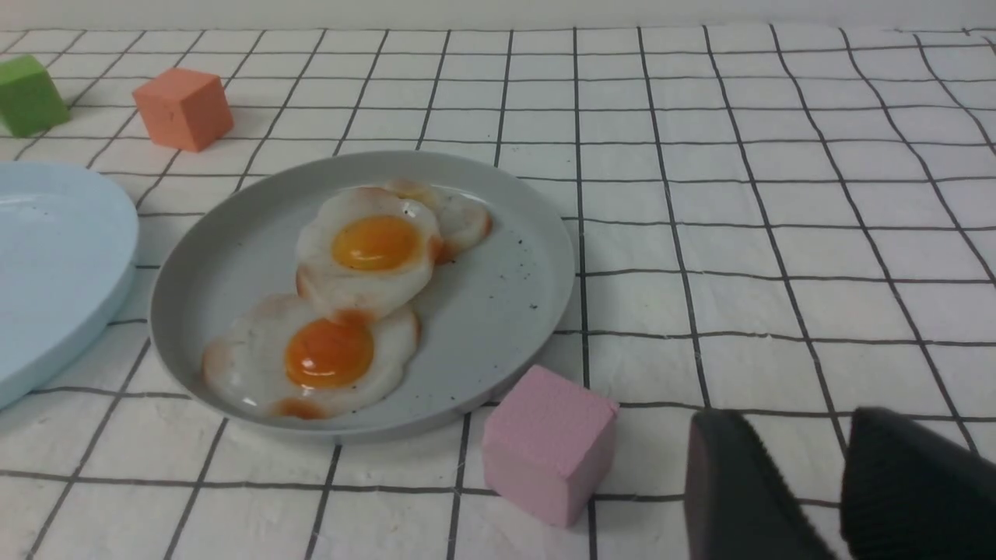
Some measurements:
From this photo, how wide is the pink cube located at (548, 448), in m? No need to be exact. Leave out the unit. 0.05
